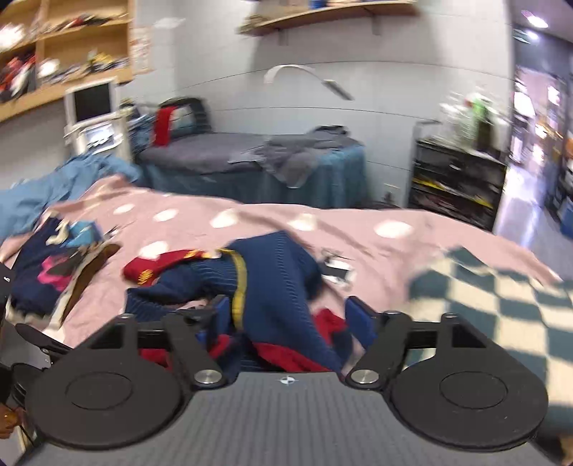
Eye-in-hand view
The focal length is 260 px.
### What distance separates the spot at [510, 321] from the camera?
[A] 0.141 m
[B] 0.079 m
[A] 0.141 m

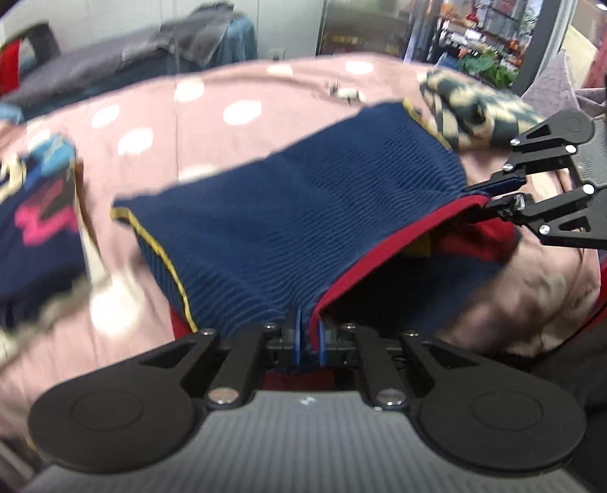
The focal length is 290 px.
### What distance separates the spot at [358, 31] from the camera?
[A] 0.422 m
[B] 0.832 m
[B] 0.832 m

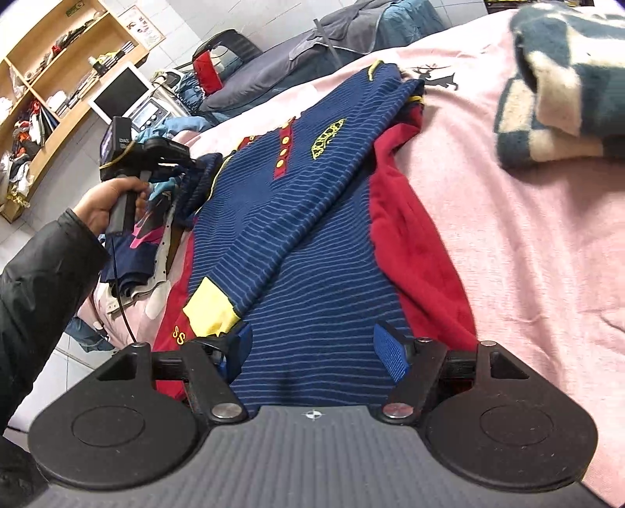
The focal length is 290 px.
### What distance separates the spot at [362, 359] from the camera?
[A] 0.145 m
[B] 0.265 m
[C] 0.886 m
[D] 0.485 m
[A] 0.145 m

